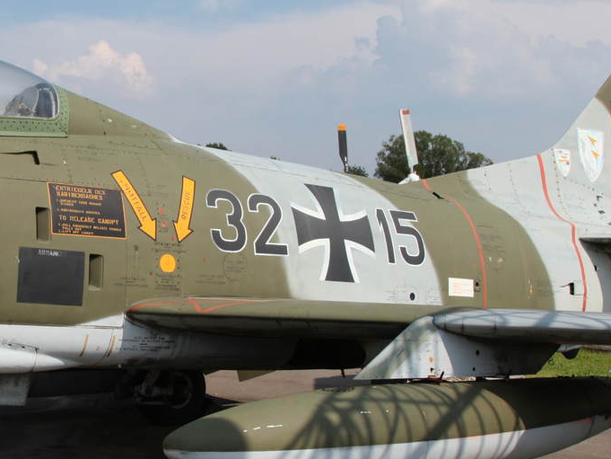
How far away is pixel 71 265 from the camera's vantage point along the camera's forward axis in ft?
20.8

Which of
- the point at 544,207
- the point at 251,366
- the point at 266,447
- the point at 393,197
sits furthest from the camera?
the point at 544,207

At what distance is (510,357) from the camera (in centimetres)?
690

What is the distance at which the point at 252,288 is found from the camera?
7237 millimetres

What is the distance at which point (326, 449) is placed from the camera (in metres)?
5.29

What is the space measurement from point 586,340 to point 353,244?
7.46ft

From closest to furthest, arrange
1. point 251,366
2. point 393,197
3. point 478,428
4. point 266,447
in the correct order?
point 266,447, point 478,428, point 251,366, point 393,197

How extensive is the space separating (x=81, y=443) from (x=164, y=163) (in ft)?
10.4

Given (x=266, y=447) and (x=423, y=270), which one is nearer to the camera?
(x=266, y=447)

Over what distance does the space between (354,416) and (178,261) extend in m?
2.04

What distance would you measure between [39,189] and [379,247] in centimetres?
329

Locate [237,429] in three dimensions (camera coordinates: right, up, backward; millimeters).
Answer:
(-397, -1148, -5110)

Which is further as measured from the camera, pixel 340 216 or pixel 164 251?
pixel 340 216

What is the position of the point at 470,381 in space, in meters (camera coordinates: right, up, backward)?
(1.14, -1.09, -6.74)

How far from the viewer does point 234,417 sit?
17.1ft

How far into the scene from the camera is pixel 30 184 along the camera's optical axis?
631 centimetres

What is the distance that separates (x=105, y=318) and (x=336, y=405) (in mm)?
1926

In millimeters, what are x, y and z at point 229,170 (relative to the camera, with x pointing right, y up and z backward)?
(-665, 503, -7654)

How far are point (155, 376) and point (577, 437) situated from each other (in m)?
3.51

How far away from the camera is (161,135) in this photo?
7.61 metres

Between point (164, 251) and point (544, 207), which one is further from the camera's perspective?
point (544, 207)

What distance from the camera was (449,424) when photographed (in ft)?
19.5

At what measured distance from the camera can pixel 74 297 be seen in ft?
20.8
